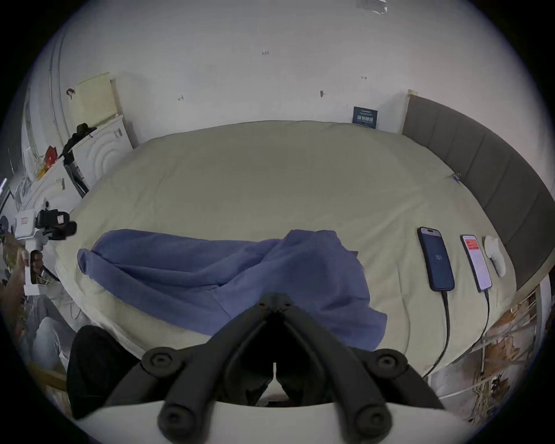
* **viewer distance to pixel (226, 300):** 19 centimeters.
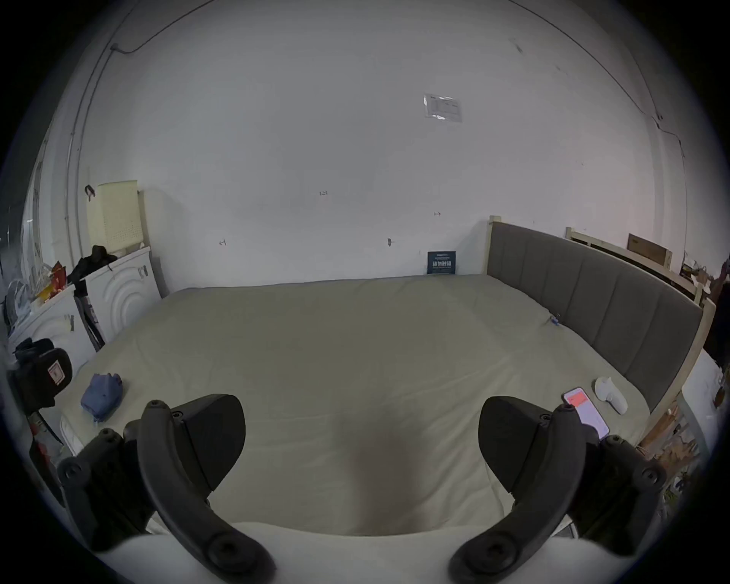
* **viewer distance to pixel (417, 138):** 94 centimeters.
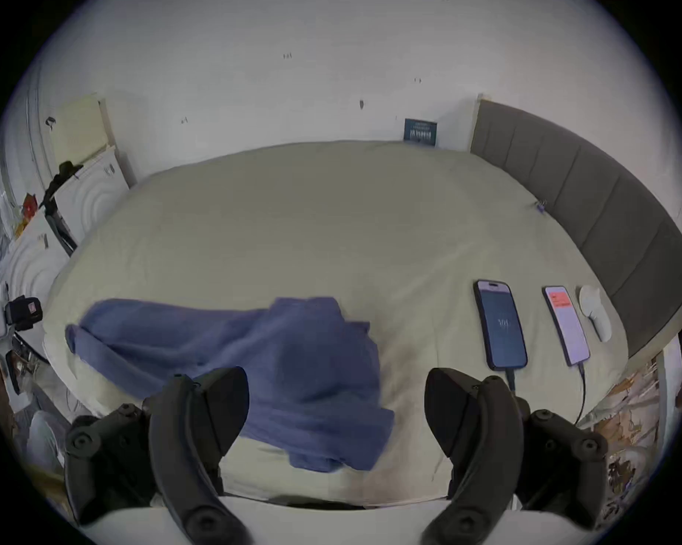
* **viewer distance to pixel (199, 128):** 81 centimeters.
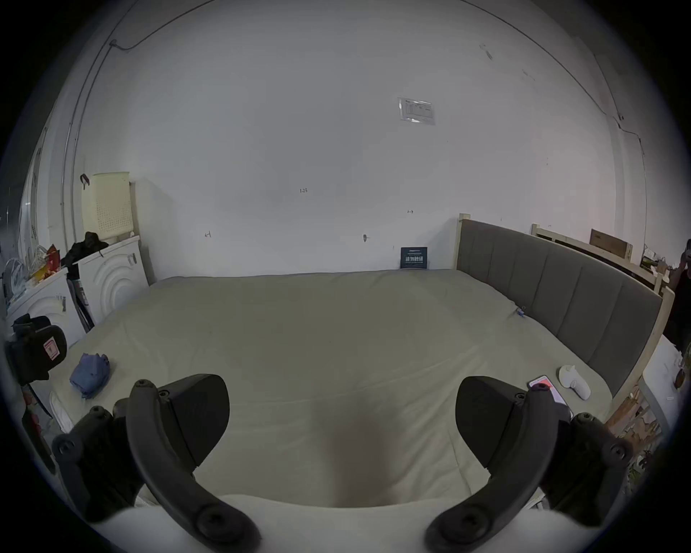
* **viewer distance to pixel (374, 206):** 111 centimeters.
